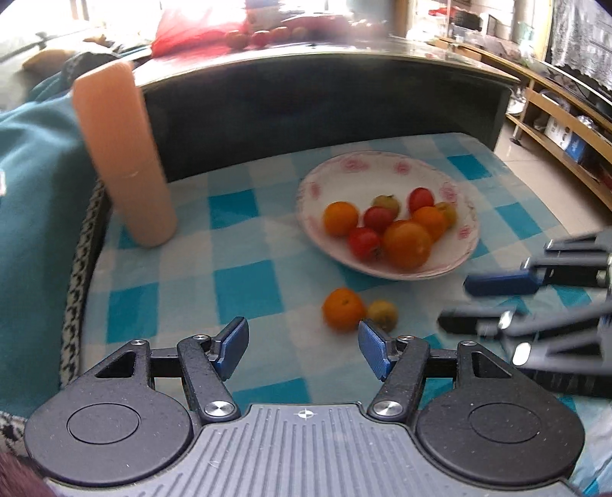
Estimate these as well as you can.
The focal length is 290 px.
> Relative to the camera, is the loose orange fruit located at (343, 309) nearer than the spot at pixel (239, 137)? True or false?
true
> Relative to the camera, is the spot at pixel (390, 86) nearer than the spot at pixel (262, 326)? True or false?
false
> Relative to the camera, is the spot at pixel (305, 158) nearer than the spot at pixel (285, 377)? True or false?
false
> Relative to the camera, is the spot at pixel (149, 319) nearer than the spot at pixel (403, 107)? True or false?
true
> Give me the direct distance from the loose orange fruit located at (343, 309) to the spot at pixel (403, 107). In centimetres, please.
Around 29.8 cm.
